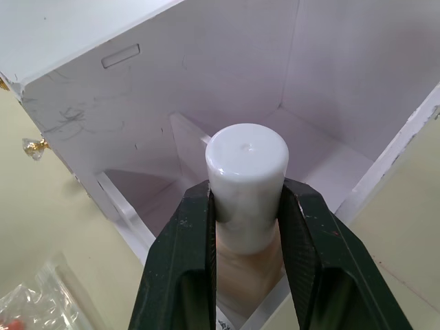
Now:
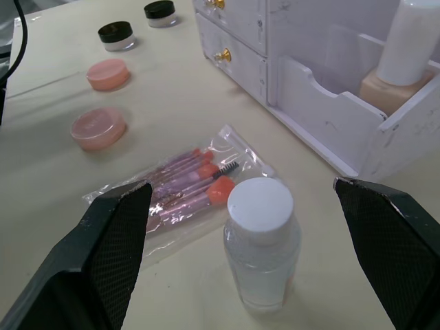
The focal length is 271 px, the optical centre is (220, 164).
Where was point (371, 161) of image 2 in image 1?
out of view
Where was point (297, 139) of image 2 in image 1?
hidden
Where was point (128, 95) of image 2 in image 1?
out of view
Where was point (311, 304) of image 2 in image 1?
out of view
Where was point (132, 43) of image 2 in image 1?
out of view
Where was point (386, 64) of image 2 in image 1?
[222, 241]
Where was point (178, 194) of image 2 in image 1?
out of view
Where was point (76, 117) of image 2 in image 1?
out of view
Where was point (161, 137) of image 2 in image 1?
out of view
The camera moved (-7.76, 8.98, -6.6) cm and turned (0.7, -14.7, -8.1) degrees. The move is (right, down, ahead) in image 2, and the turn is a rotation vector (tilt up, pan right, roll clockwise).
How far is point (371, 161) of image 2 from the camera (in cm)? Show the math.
In image 1: out of view, so can't triangulate
Estimated depth ≈ 17.9 cm
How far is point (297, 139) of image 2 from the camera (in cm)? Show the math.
In image 1: hidden, so can't triangulate
Estimated depth ≈ 24.6 cm
